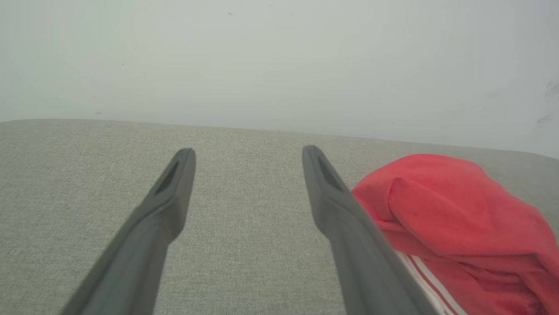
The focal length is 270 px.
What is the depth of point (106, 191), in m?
0.271
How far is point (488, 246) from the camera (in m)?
0.166
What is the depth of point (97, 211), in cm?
24.7
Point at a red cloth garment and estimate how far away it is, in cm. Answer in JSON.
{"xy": [476, 236], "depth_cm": 17.5}
